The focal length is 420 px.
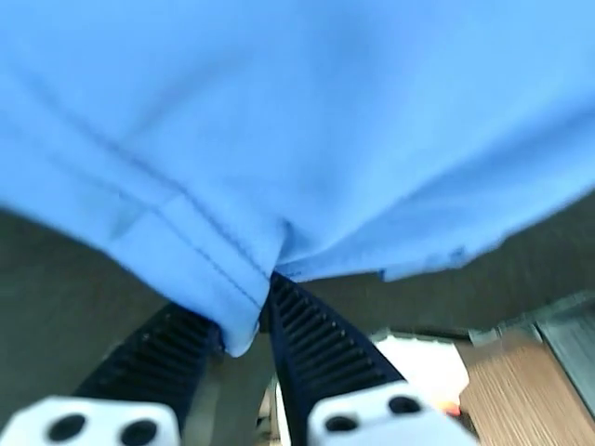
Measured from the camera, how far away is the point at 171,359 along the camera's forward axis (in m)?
0.093

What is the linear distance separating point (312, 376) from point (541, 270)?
0.121 meters

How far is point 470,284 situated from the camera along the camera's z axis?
0.167 meters

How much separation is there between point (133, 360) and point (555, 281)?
162mm

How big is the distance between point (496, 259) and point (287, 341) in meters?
0.099

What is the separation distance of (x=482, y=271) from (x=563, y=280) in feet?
0.125

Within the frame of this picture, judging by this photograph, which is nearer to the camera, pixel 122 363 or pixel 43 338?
pixel 122 363

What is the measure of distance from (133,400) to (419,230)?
9.5 cm

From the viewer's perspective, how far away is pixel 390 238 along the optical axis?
136mm

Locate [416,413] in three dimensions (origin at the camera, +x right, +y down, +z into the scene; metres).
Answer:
(0.024, 0.036, 0.078)

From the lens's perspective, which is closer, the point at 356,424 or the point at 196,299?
the point at 356,424

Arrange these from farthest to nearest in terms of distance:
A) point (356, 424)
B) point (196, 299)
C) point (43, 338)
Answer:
point (43, 338), point (196, 299), point (356, 424)

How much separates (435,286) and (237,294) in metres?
0.086

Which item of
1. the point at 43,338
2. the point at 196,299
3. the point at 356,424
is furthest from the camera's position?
the point at 43,338

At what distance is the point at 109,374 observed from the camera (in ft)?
0.277

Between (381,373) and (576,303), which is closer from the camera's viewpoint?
(381,373)

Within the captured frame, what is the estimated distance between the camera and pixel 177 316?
10.6 cm

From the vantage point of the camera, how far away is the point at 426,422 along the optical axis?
74 millimetres

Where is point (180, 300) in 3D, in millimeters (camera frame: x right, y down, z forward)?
(-28, 22, 111)

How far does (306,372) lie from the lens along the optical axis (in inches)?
3.55

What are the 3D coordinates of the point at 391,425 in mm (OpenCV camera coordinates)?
(18, 36, 74)

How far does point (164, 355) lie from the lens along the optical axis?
0.093 meters

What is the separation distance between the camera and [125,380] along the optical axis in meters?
0.084
